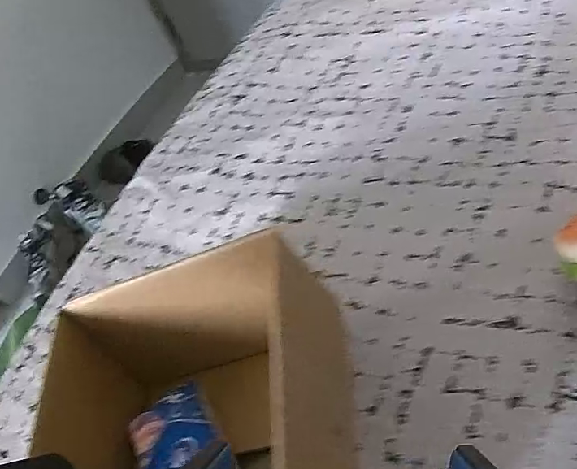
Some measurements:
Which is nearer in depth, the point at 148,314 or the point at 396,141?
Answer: the point at 148,314
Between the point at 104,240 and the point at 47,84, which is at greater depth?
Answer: The point at 47,84 is further.
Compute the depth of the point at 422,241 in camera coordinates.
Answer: 39.2 cm.
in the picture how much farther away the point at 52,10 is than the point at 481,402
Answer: My estimate is 118.0 cm.
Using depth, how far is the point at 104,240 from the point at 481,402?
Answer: Around 37.7 cm, point to point.
